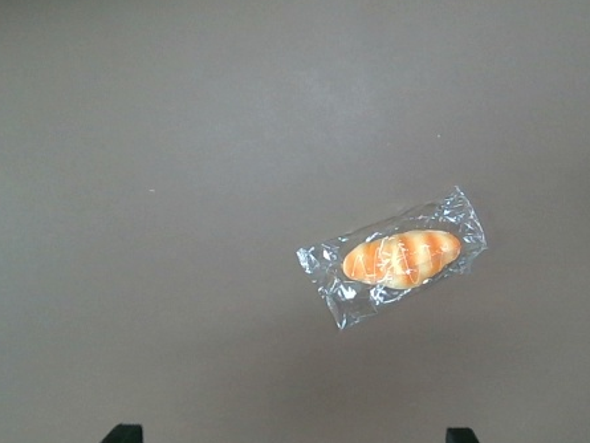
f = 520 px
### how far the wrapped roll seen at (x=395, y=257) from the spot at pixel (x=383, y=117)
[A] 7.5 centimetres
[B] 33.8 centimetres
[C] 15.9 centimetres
C

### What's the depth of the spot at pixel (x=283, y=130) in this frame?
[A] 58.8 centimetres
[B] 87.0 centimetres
A

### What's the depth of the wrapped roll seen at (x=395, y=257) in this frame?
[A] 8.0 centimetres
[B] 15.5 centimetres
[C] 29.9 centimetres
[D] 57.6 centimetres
D

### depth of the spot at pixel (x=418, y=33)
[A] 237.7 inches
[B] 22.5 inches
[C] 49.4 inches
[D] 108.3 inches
B

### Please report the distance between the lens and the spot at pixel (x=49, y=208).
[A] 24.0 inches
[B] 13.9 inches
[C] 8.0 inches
A

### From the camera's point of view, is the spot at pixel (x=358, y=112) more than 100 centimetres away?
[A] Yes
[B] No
B

